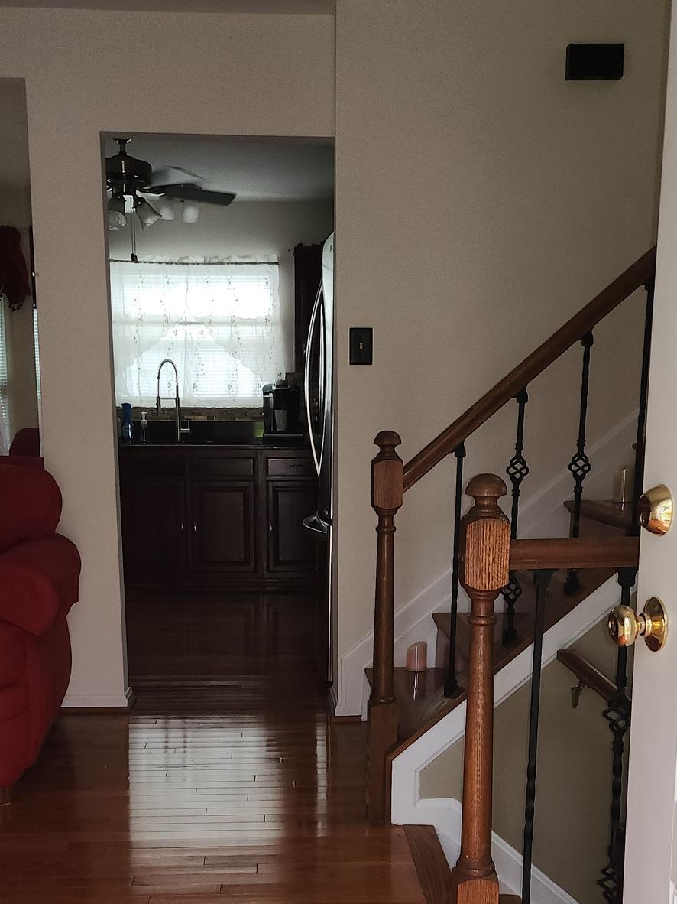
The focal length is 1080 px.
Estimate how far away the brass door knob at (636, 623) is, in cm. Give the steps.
Edge pixels: (607, 624), (667, 624)
Physical size ≈ 7.4 cm
Size in pixels = 667 - 607 = 60 px
Depth = focal length × physical size / size in pixels = 1080 × 7.4 / 60 = 133.2 cm
